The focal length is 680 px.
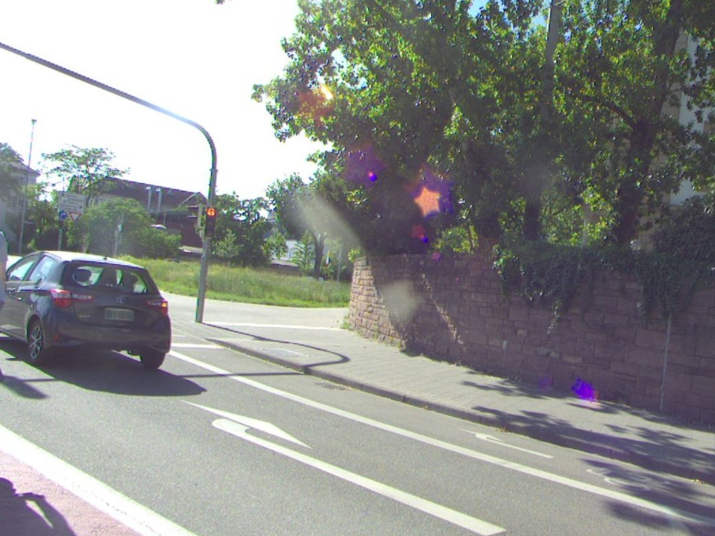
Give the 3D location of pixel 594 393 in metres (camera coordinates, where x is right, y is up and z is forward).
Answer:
(4.17, -2.14, 11.52)

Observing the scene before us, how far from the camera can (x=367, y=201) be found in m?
18.3

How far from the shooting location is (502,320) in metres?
13.8

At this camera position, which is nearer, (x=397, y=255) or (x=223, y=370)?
(x=223, y=370)

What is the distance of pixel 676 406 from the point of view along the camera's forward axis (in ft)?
33.5

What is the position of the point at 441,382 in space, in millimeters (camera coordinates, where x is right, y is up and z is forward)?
(1508, -1978, 12126)

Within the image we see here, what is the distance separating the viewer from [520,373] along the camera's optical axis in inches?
516

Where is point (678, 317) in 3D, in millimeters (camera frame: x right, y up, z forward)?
(5141, -740, 10292)

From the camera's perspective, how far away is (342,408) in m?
9.24

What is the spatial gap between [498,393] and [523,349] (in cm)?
204

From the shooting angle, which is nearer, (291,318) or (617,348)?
(617,348)

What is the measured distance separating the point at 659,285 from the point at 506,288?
3.46 m

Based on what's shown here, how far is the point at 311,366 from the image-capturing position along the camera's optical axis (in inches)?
503

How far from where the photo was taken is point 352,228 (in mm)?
19026

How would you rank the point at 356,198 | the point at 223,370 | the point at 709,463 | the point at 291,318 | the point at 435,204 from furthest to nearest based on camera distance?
the point at 291,318 > the point at 356,198 > the point at 435,204 > the point at 223,370 > the point at 709,463

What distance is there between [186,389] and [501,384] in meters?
5.75

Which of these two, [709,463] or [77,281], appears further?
[77,281]

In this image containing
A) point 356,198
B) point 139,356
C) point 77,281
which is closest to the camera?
point 77,281

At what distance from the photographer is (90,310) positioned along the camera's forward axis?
9794 millimetres

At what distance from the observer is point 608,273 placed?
37.9ft

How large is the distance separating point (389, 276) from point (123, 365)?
30.5 feet

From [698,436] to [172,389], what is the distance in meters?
7.18

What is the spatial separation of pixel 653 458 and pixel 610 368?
3974 mm
